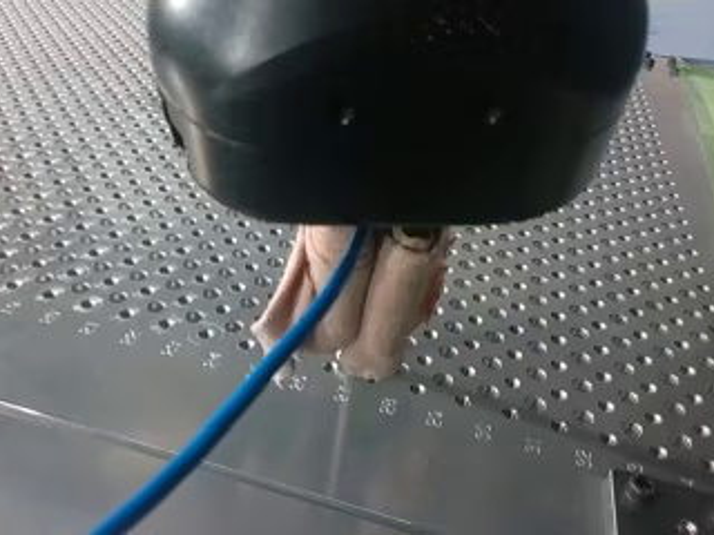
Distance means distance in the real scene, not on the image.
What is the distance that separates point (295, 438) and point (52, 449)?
91 millimetres

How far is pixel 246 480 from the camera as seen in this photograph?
0.800 feet

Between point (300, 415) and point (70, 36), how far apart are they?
1.724ft

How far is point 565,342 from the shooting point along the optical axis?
1.098 feet

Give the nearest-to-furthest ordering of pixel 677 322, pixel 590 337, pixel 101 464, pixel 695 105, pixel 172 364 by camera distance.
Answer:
pixel 101 464 < pixel 172 364 < pixel 590 337 < pixel 677 322 < pixel 695 105

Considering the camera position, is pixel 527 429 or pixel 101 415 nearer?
pixel 101 415

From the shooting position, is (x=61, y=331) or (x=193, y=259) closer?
(x=61, y=331)

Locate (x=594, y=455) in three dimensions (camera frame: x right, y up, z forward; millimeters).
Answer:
(95, -76, 275)

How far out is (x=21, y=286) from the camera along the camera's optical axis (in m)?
0.32

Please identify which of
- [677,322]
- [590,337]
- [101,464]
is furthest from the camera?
[677,322]

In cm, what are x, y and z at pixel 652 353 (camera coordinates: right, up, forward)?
(14.3, -4.2, 33.6)

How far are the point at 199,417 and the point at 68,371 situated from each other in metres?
0.06

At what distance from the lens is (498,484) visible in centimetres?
25.7

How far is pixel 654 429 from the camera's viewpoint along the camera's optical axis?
0.29 metres

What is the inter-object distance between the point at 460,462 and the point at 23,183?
306 millimetres

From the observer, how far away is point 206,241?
0.37m

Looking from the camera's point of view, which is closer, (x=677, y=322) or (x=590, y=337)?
(x=590, y=337)

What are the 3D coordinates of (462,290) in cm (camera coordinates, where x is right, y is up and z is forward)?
(5.6, -1.2, 36.1)

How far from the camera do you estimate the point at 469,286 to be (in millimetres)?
367

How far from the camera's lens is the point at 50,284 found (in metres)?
0.33

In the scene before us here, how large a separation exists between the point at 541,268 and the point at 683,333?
7.8 centimetres

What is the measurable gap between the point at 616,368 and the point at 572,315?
40mm

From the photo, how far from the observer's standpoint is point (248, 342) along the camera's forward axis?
308 millimetres
